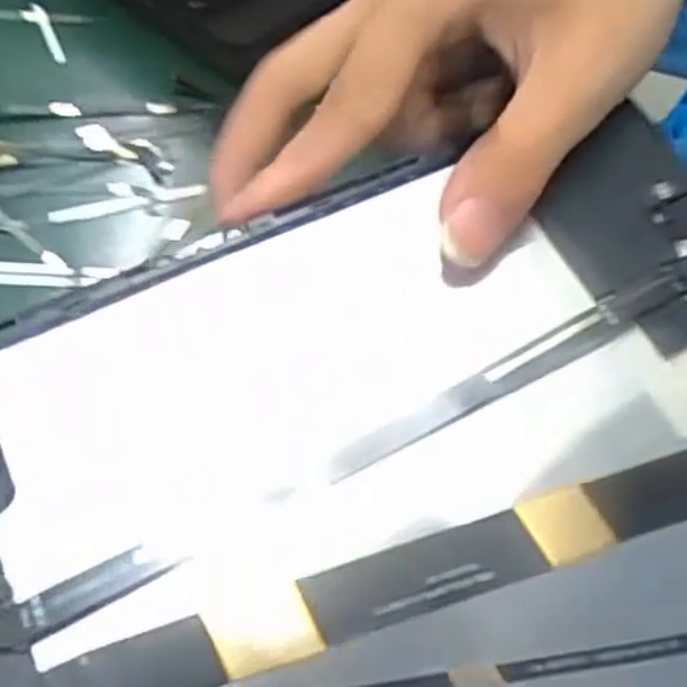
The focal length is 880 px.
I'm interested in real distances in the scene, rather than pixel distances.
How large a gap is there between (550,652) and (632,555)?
0.087 ft

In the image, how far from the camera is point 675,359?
0.20 m

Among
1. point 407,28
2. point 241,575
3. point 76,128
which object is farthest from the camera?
point 76,128

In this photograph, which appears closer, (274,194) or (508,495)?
(508,495)

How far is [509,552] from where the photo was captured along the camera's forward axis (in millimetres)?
183

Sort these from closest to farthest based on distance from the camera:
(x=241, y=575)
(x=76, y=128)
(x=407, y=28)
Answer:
(x=241, y=575)
(x=407, y=28)
(x=76, y=128)

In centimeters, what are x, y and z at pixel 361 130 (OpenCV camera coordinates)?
(0.5, -5.3, 21.2)

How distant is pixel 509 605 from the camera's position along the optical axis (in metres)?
0.18

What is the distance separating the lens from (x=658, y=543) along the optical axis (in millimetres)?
185

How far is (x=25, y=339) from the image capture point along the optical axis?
199mm

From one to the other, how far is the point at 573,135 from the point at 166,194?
0.521ft

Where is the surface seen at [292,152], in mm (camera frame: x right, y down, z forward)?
(-12, -47, 214)

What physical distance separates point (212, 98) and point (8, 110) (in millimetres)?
73

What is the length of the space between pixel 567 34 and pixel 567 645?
0.14 m

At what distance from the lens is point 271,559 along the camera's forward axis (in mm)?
180

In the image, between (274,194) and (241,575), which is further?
(274,194)

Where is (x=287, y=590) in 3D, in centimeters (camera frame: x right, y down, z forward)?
(-1.0, 4.7, 17.7)

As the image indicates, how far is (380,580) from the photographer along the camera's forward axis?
0.18m

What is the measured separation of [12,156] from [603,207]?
20.8 centimetres

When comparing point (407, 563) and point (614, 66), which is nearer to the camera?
point (407, 563)

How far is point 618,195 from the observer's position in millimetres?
221

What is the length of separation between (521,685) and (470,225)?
9.6cm

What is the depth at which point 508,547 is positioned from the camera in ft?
0.60
